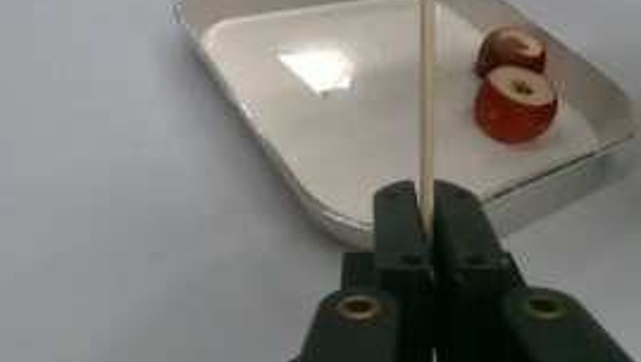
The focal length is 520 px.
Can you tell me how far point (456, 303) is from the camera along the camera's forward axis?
0.072 meters

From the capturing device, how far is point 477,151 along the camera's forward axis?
0.631ft

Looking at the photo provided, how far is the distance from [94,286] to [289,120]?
8.7cm

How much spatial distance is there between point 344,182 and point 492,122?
0.063 m

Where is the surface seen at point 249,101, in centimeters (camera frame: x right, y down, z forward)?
(-2.6, -3.0, 19.7)

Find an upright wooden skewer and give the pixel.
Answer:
(427,53)

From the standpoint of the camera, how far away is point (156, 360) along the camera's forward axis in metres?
0.128

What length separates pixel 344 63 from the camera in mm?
222

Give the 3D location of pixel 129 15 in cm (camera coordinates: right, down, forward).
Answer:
(-8.1, -7.1, 23.2)

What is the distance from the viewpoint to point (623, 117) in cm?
19.9

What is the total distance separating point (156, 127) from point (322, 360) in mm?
143

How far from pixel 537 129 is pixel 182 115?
13.0 cm

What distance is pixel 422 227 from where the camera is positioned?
3.37 inches

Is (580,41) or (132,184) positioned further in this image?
(580,41)

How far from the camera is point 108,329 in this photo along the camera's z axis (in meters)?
0.132

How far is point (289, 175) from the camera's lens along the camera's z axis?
0.150 metres

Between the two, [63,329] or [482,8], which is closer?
[63,329]

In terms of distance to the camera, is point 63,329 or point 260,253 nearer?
point 63,329
